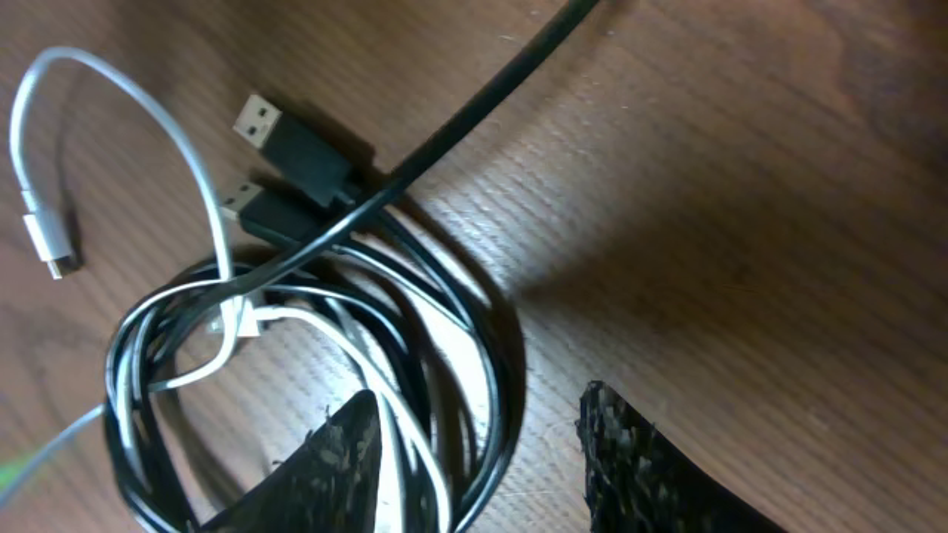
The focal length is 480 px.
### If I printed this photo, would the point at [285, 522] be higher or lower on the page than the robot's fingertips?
Lower.

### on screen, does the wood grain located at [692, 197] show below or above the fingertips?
Above.

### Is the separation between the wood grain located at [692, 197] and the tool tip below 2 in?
Nope.

